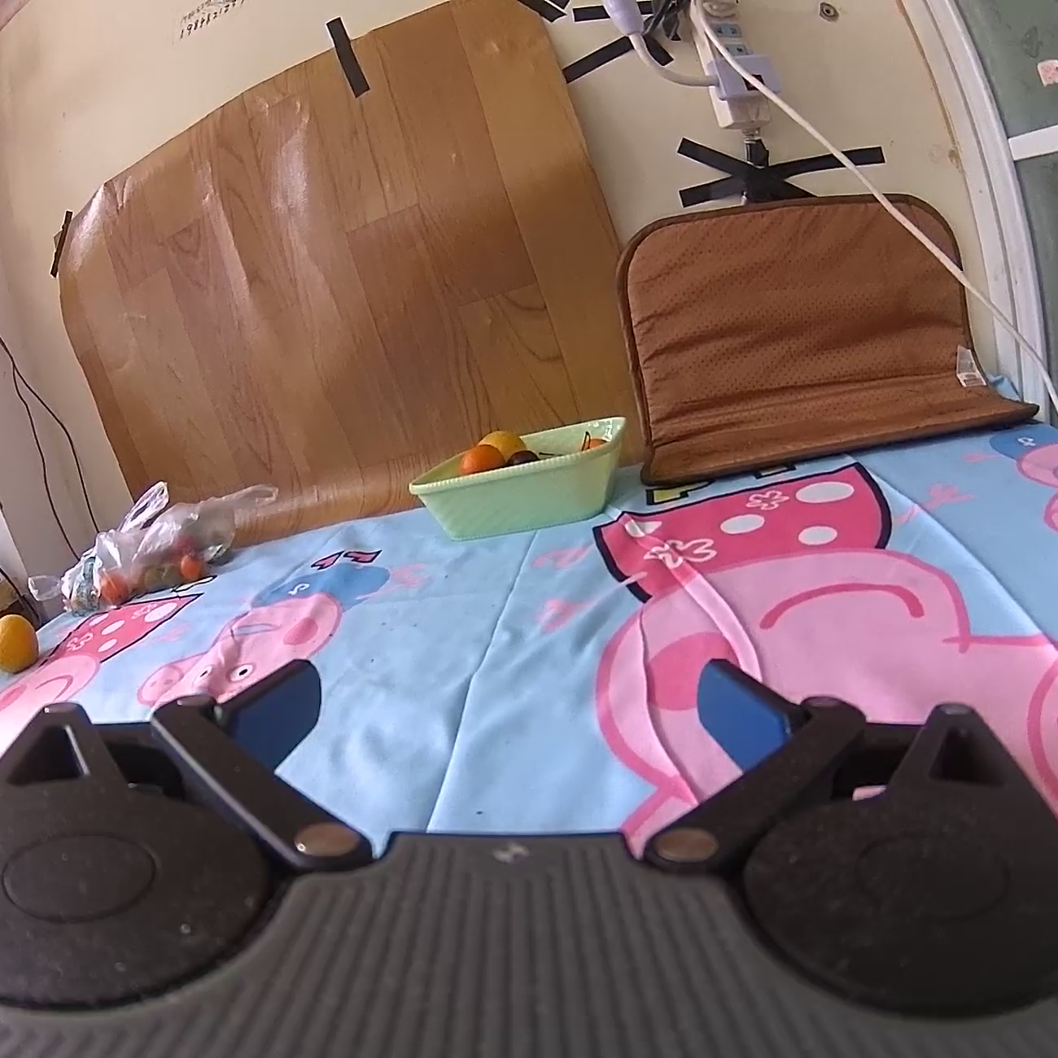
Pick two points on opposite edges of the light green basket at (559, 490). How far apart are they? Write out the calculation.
Actual span ≈ 15.6 cm
Edge pixels: (425, 504), (616, 463)
Span in pixels = √((616 − 425)² + (504 − 463)²) = 195 px
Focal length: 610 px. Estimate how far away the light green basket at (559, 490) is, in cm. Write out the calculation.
Depth = focal length × actual span ÷ span in pixels = 610 × 15.6 ÷ 195 = 48.8 cm
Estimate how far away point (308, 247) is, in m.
0.60
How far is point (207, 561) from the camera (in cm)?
65.7
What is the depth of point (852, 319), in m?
0.51
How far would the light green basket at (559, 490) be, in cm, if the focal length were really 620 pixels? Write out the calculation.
Depth = focal length × actual span ÷ span in pixels = 620 × 15.6 ÷ 195 = 49.6 cm
